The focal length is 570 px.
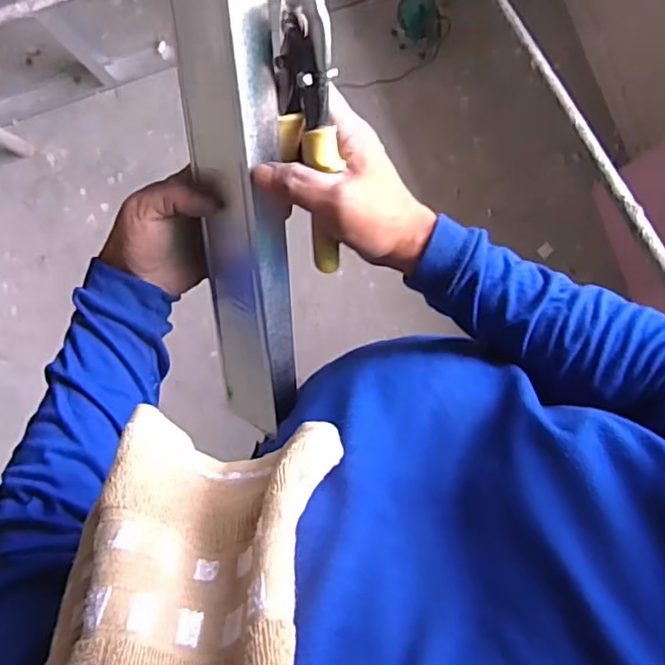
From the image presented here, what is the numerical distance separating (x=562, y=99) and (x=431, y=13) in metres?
0.645

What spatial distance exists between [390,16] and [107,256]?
1155 millimetres

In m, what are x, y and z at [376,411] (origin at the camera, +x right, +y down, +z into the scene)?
(0.029, 0.050, 0.366)

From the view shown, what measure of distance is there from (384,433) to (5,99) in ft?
5.321

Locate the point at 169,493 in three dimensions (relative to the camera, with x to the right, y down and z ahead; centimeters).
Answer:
(-7.8, 7.8, 29.0)

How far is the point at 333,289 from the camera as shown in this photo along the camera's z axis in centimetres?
141.5

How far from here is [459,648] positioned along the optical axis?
0.218 meters

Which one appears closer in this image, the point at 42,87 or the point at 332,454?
the point at 332,454

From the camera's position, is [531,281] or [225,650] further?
[531,281]

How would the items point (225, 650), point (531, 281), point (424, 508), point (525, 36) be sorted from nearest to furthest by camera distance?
point (225, 650)
point (424, 508)
point (531, 281)
point (525, 36)

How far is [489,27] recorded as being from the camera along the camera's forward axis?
1.337 metres

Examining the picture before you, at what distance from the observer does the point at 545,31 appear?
4.576 ft

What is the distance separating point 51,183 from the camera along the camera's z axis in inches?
58.37

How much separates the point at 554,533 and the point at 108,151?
1.503 meters

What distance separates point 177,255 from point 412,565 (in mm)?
307

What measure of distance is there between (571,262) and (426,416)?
115.0cm

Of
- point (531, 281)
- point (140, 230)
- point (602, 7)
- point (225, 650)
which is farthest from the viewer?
point (602, 7)

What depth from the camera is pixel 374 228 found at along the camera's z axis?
1.226ft

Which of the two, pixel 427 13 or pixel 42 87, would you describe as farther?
pixel 42 87

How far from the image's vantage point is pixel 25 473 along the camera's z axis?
1.362 ft

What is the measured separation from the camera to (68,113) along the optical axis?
149.5 centimetres

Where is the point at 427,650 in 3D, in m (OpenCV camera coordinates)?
(0.037, 0.121, 0.220)

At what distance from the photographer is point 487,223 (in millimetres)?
1371
